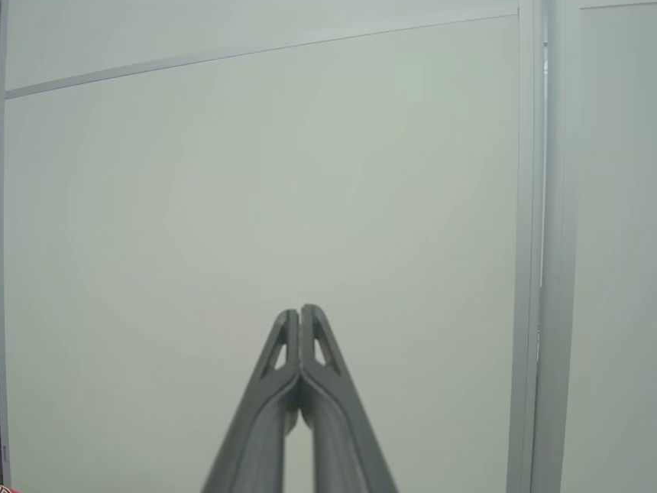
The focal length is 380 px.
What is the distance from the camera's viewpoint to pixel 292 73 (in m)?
0.463

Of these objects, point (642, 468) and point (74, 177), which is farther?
point (74, 177)

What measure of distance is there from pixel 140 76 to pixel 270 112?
0.197 meters

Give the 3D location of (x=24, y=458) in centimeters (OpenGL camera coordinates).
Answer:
(-52.3, -36.1, -56.1)

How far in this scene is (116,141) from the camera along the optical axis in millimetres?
513

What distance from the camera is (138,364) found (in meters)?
0.512

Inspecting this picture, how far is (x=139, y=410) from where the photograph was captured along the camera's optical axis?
0.527m

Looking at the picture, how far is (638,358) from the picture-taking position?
37.4cm

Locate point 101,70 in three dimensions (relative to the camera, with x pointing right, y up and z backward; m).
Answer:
(-0.315, 0.244, -0.520)

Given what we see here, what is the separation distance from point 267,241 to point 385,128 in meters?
0.187

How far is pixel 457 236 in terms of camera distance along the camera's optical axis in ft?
1.381

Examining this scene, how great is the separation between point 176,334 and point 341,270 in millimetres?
245

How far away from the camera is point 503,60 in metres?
0.418

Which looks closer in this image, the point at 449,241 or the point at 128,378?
the point at 449,241

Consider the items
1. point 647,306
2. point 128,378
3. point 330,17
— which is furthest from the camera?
point 128,378

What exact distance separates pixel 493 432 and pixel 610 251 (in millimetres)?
220

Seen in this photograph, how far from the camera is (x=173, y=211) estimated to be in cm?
49.3

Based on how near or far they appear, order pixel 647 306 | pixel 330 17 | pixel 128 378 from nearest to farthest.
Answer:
pixel 647 306
pixel 330 17
pixel 128 378

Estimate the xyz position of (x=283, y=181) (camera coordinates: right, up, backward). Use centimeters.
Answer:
(-5.6, 7.7, -46.3)

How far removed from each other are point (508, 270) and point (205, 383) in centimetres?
39.7

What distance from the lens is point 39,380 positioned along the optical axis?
56.4 cm

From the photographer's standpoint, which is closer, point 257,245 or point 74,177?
point 257,245

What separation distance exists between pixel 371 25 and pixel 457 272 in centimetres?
28.8
